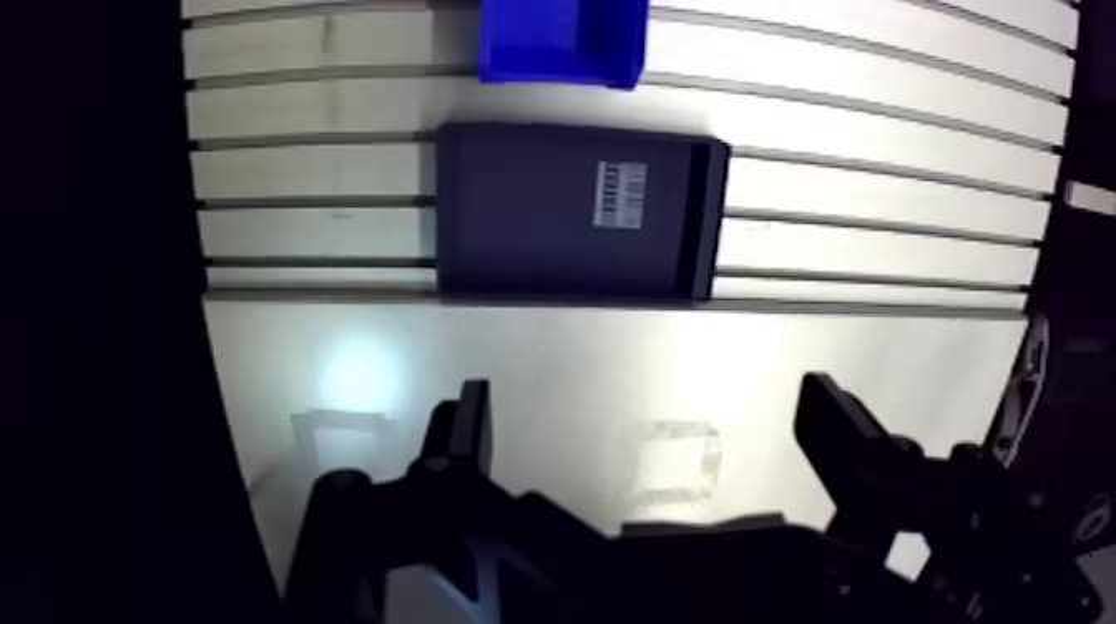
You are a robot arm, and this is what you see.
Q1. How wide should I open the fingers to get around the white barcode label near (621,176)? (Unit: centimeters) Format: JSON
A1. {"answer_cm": 4}

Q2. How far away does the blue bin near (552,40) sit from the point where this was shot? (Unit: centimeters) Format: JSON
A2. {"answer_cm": 42}

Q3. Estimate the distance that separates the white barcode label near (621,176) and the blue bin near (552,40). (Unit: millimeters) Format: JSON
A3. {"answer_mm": 113}

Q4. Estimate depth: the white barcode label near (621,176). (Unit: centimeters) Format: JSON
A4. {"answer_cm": 46}

